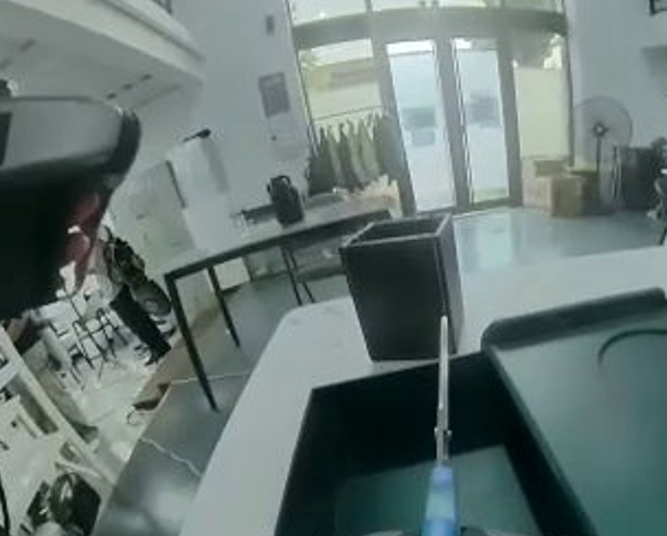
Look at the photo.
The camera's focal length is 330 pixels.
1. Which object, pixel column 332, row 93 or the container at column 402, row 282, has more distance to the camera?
pixel column 332, row 93
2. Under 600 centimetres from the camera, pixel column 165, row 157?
Yes.
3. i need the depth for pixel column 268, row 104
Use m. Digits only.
3.99
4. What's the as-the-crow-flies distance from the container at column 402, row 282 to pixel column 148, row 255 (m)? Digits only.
4.01
